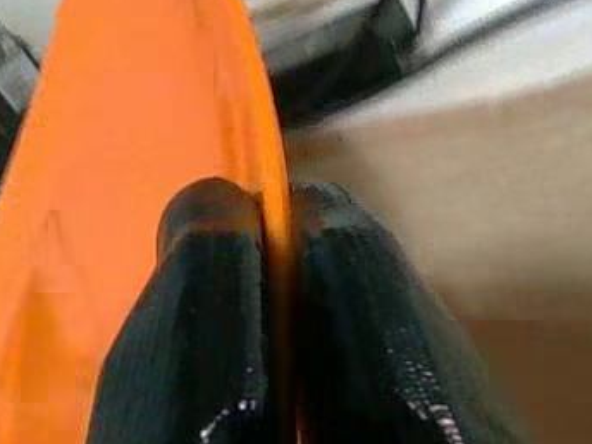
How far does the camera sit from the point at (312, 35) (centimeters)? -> ~39.8 cm.
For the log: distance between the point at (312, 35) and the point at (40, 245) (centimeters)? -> ~23.2 cm.
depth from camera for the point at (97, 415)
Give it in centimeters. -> ~6.5 cm.
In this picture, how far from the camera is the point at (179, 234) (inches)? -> ~3.0 in.
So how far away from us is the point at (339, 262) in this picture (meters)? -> ~0.072 m.
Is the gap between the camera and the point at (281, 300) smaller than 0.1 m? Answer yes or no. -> Yes.
